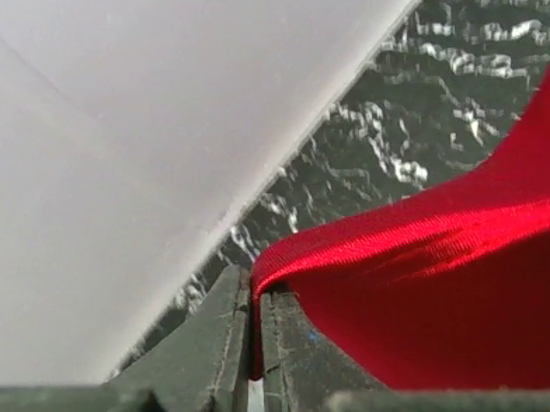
estimated 3D distance, the spot at (348, 136) to the spot at (524, 52): 23cm
estimated 3D distance, the spot at (122, 217) to the spot at (187, 296): 14cm
estimated 3D distance, the spot at (187, 10) to the spot at (148, 276): 35cm
more distant: the spot at (148, 276) or the spot at (187, 10): the spot at (148, 276)
farther item, the spot at (187, 296) vs the spot at (524, 52): the spot at (187, 296)
depth of the spot at (348, 136): 80cm
depth of the spot at (124, 175): 75cm
